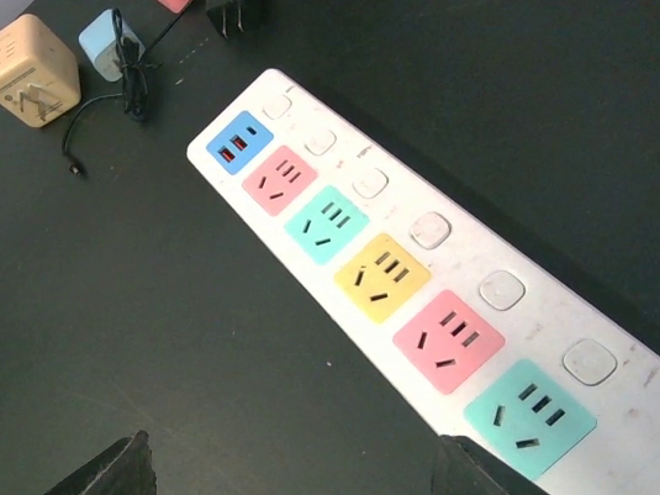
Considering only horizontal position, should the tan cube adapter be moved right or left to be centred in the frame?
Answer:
Right.
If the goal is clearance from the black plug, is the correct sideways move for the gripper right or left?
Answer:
Right.
